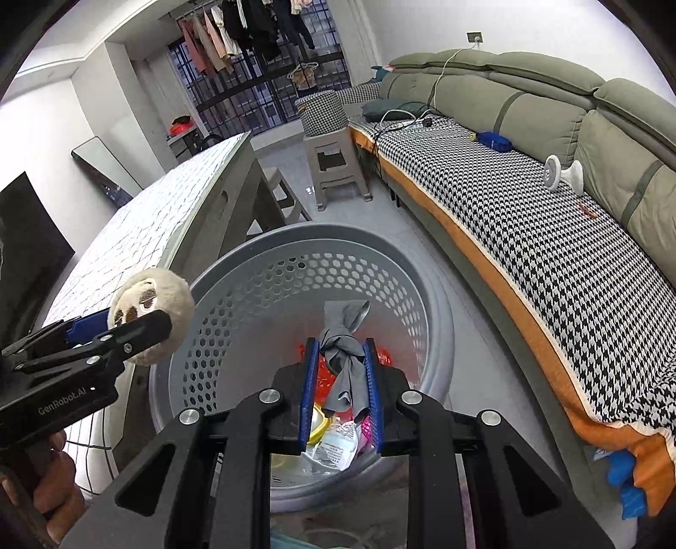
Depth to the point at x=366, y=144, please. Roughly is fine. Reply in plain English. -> I'd say 1.30 m.
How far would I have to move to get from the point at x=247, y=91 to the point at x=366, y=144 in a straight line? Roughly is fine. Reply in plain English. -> Looks like 2.86 m.
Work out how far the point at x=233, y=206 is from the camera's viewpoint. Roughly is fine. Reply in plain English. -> I'd say 0.56 m.
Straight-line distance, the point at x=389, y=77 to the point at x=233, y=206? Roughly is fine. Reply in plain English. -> Approximately 2.42 m.
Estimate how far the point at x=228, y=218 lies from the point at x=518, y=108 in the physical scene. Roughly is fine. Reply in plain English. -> It's about 1.25 m.
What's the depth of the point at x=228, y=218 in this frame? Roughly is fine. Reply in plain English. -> Looks like 0.51 m.
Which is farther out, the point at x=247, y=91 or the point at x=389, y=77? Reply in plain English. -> I'd go with the point at x=247, y=91.
